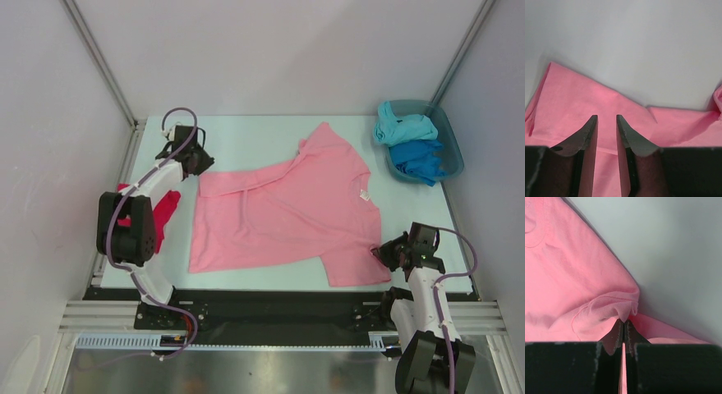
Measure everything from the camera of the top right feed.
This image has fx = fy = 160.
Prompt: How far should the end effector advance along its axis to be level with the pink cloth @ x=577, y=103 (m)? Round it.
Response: About 0.06 metres.

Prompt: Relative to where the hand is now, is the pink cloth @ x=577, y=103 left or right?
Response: Left.

